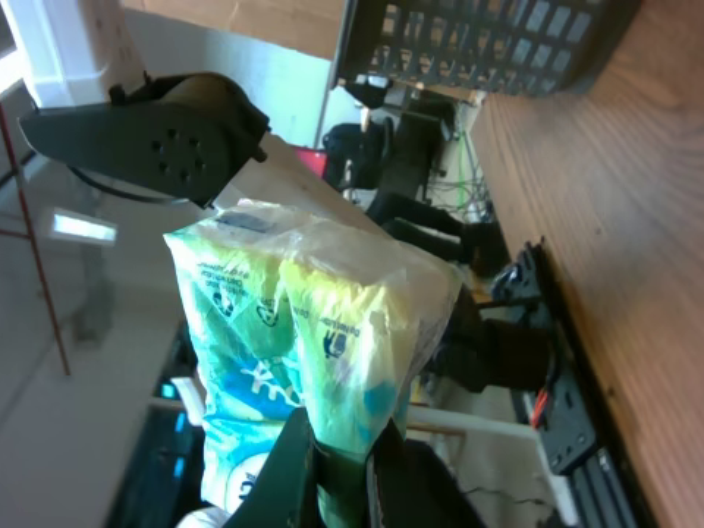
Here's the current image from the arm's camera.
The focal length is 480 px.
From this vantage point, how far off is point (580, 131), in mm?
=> It's roughly 558 mm from the lens.
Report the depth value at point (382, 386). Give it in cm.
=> It's 8 cm away.
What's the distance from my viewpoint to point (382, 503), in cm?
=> Around 6 cm.
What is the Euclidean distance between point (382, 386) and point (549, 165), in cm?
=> 61 cm or so.
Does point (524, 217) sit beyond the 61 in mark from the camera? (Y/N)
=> N
